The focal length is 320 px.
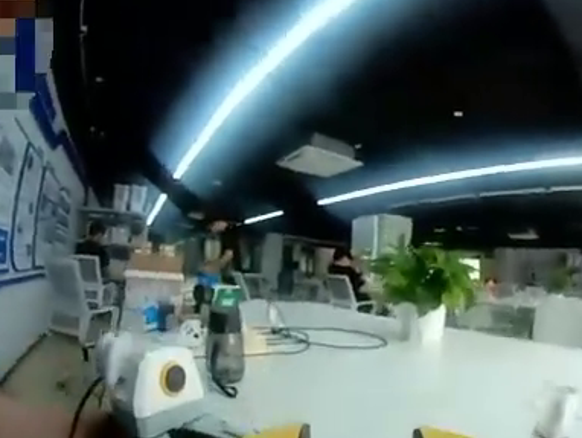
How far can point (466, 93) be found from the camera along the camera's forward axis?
8.197ft

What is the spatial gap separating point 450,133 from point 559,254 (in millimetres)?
3009

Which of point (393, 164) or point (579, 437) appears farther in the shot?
point (393, 164)

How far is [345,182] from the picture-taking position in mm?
4791

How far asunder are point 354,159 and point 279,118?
1.13 meters

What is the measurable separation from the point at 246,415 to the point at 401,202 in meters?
5.17

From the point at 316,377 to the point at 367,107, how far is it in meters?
3.01

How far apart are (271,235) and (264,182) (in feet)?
3.80

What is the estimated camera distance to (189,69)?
2.89m

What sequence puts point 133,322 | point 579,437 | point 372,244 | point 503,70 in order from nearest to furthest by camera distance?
point 579,437, point 133,322, point 503,70, point 372,244

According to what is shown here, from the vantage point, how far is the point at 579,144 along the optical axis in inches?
94.46

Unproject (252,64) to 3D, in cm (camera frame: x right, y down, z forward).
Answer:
(-42.8, -142.3, 275.9)

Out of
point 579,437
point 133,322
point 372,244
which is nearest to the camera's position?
point 579,437

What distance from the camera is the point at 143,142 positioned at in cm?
431.7

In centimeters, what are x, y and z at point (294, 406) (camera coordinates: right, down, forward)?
(-0.6, 28.0, 43.3)

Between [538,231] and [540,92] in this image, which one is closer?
[540,92]

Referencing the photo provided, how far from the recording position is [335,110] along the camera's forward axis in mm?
3298

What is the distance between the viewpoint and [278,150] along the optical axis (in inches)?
169.02

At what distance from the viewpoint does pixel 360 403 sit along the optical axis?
446 millimetres

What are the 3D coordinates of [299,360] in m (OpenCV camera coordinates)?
(0.010, 0.327, 0.705)

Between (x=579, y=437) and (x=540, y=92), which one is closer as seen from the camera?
(x=579, y=437)

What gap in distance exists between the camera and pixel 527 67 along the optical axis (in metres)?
1.91

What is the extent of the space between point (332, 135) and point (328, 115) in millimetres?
384
